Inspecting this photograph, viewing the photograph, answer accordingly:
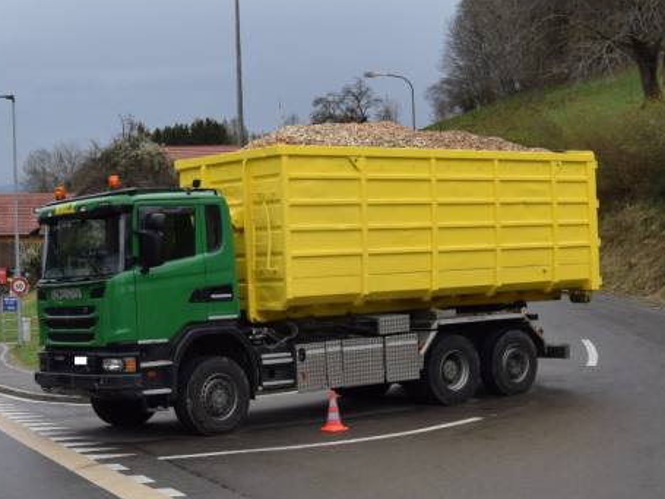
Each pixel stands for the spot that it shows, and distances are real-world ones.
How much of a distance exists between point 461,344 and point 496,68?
64.5 meters

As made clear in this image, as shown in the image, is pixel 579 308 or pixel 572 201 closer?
pixel 572 201

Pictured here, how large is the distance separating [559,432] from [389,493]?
148 inches

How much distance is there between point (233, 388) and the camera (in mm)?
13182

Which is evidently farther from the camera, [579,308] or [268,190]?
[579,308]

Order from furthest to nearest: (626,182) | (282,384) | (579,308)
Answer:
1. (626,182)
2. (579,308)
3. (282,384)

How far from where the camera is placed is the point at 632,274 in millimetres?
30548

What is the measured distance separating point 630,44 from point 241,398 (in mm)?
32919

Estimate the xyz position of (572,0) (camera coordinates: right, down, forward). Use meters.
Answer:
(9.23, -9.59, 43.45)

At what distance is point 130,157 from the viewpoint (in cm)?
6010

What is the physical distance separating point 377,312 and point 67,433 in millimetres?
4293

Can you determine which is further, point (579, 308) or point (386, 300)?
point (579, 308)

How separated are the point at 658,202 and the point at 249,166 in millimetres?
21156

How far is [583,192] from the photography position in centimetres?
1661

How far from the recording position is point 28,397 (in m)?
19.7

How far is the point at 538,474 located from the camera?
10.2 m

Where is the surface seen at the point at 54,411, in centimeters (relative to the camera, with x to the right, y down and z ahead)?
(-427, 250, 1695)

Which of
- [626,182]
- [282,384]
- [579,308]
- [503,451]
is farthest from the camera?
[626,182]

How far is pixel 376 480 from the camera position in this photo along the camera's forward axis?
33.3ft

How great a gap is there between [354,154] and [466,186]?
2001 mm

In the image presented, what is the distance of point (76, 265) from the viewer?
514 inches

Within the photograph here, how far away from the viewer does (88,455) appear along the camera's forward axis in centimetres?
1200

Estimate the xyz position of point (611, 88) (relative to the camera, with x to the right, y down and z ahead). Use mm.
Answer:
(13393, -7734, 54298)
